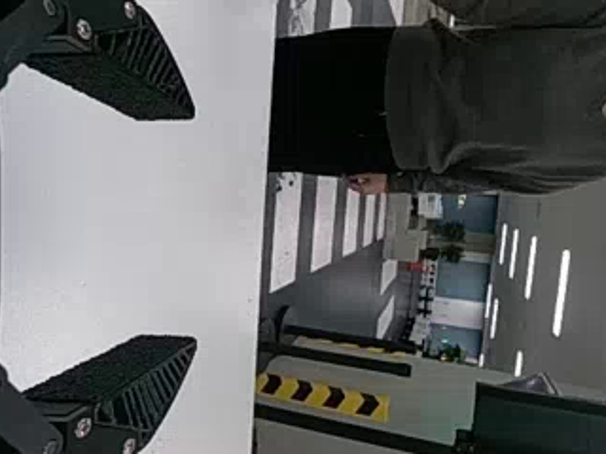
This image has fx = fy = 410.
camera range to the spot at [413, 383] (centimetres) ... 245.7
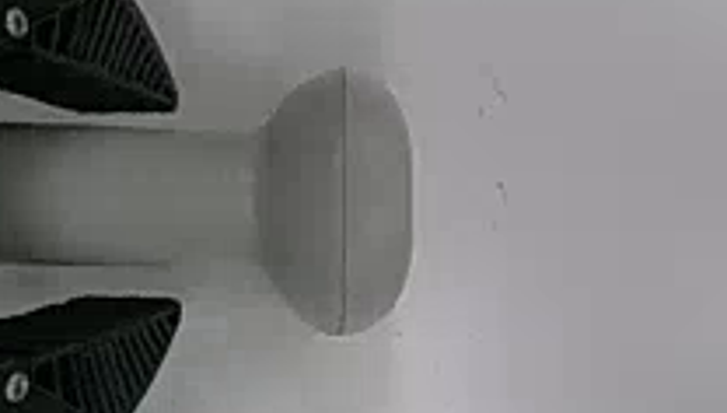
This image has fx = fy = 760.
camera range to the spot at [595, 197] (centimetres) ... 31.2
